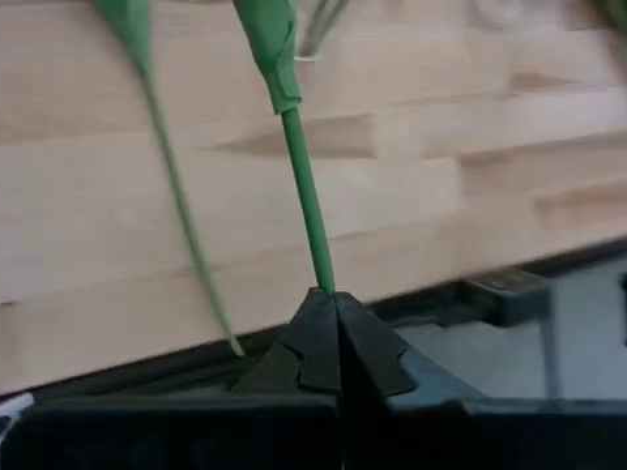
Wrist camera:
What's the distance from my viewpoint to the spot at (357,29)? Approximately 294 mm
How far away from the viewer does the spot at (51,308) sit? Approximately 238 mm
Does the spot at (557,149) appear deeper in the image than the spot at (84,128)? Yep
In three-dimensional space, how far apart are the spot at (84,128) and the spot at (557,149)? Approximately 358 mm
